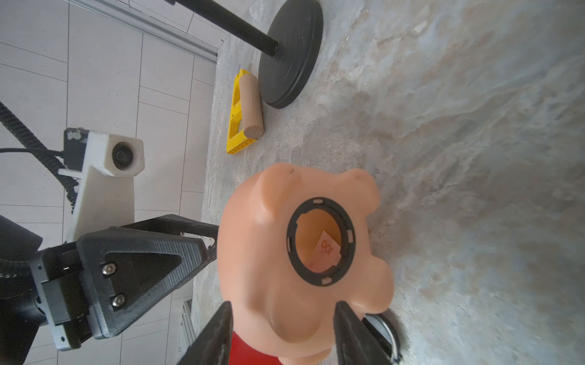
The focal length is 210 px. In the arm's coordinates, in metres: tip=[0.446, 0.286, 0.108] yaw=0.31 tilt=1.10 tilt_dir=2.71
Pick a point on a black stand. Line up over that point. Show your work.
Black stand: at (289, 47)
Spot straight below the gripper: (389, 284)
Gap right in the picture ≈ -0.082 m
Gap up in the picture ≈ 0.231 m
Picture right, in the arm's axes = (cos(yaw), sin(yaw)) = (cos(0.31), sin(0.31)) = (0.952, 0.305)
Picture up, in the arm's axes = (-sin(yaw), cos(yaw)) = (-0.305, 0.952)
Move = gap right × picture right + gap up × picture up = -0.082 × (0.952, 0.305) + 0.231 × (-0.305, 0.952) = (-0.149, 0.195) m
New position = tip + move = (0.446, 0.286) + (-0.149, 0.195) = (0.297, 0.481) m
Length of the move = √((-0.149)² + 0.195²) = 0.245 m
Lined up before moving (within 0.02 m)? 0.245 ≥ 0.02, so no
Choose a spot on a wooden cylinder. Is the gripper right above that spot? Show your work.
Wooden cylinder: at (253, 122)
Spot straight below the gripper: (389, 284)
Gap right in the picture ≈ -0.167 m
Gap up in the picture ≈ 0.180 m
Picture right, in the arm's axes = (cos(yaw), sin(yaw)) = (cos(0.31), sin(0.31)) = (0.952, 0.305)
Picture up, in the arm's axes = (-sin(yaw), cos(yaw)) = (-0.305, 0.952)
Move = gap right × picture right + gap up × picture up = -0.167 × (0.952, 0.305) + 0.180 × (-0.305, 0.952) = (-0.214, 0.120) m
New position = tip + move = (0.446, 0.286) + (-0.214, 0.120) = (0.232, 0.406) m
Length of the move = √((-0.214)² + 0.120²) = 0.245 m
Lined up (within 0.02 m)? 0.245 ≥ 0.02, so no
